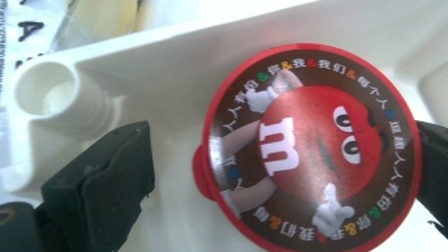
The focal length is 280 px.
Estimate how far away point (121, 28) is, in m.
0.139
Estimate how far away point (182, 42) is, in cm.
8.6
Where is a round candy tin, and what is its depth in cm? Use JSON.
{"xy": [306, 159], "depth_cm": 7.8}
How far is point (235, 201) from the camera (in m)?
0.076
